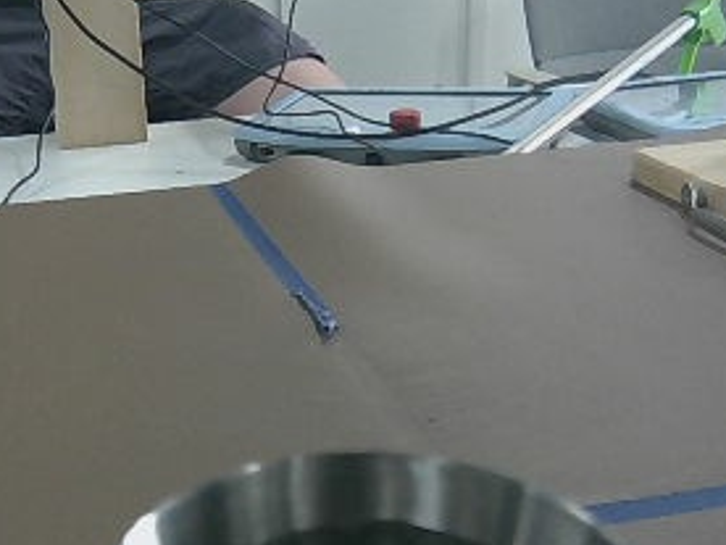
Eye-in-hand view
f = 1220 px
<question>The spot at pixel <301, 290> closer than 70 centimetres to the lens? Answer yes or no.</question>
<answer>Yes.</answer>
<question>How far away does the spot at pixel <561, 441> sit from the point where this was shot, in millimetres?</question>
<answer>Close to 392 millimetres.</answer>
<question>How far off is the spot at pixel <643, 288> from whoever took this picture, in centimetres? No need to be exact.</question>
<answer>Roughly 53 centimetres.</answer>
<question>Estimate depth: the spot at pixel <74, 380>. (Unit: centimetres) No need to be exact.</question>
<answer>Depth: 44 centimetres.</answer>
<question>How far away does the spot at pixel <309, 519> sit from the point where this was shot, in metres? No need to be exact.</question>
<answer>It's about 0.13 metres away.</answer>
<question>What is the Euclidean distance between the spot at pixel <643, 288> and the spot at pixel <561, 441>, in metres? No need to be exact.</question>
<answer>That's roughly 0.15 metres.</answer>
